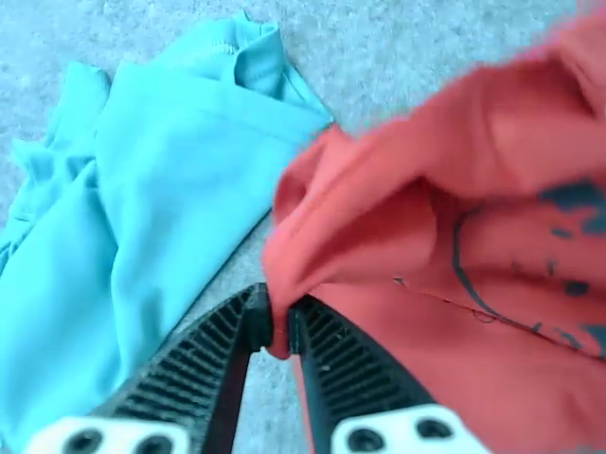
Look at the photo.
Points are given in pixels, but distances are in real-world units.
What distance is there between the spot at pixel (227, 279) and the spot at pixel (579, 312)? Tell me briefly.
Roughly 156 millimetres in a straight line.

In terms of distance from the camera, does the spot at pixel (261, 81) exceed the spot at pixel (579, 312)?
yes

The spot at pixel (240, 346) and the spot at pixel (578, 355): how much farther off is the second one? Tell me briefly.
by 65 millimetres

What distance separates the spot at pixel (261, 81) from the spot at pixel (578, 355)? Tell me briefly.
Best guess: 185 millimetres.

